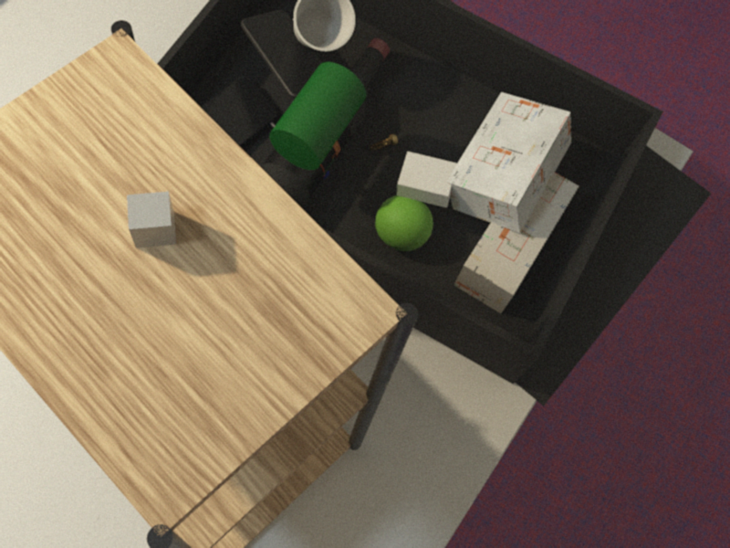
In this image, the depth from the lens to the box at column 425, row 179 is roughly 111 centimetres.
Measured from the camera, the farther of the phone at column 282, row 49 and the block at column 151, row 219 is the phone.
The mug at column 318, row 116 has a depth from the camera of 104 centimetres.
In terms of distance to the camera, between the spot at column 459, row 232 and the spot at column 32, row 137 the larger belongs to the spot at column 459, row 232.
